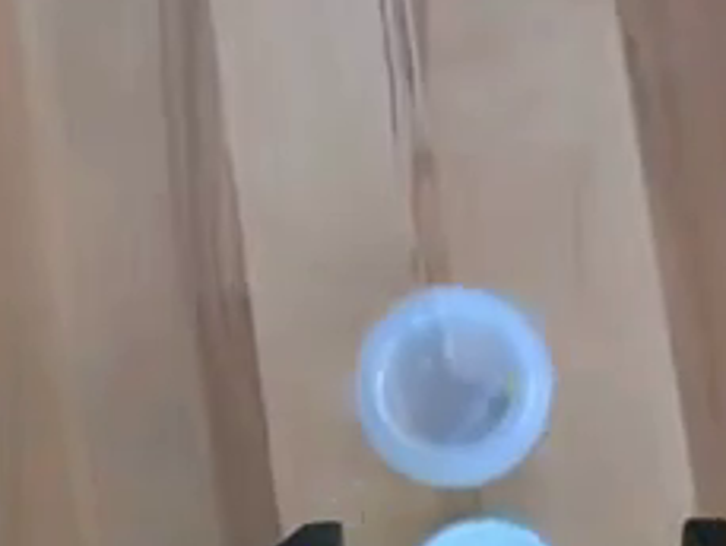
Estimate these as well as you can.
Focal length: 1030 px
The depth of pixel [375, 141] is 23.0cm.
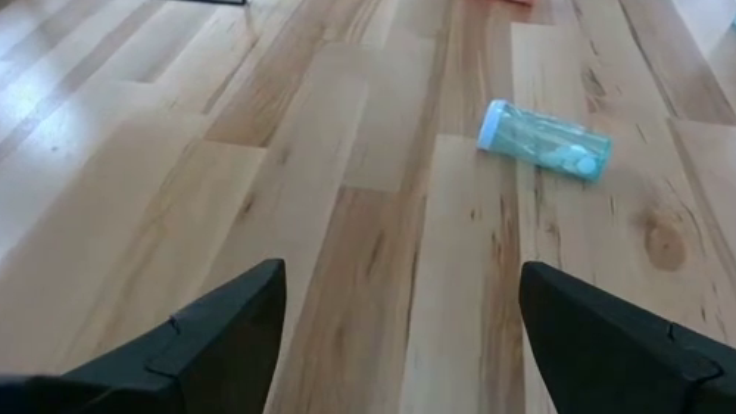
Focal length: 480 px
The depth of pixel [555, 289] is 9.1cm.
